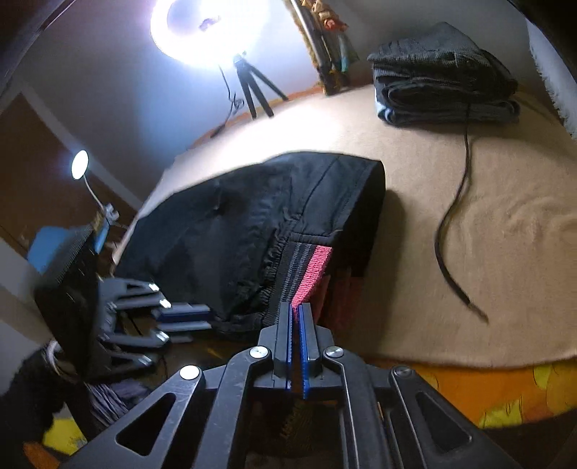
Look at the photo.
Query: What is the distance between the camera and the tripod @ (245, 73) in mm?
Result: I'd estimate 406 mm.
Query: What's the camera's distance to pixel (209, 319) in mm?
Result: Roughly 188 mm from the viewpoint.
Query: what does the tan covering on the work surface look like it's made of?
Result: It looks like brown paper or a thin tan cloth.
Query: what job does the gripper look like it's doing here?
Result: It looks like it's handling or folding a dark garment on a table.
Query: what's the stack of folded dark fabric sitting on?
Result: It's on the tan surface, near the back.
